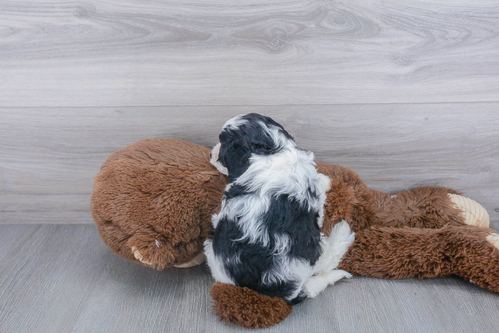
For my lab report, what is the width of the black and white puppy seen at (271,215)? 15.6 centimetres
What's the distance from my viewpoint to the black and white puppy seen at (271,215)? 60.9 centimetres
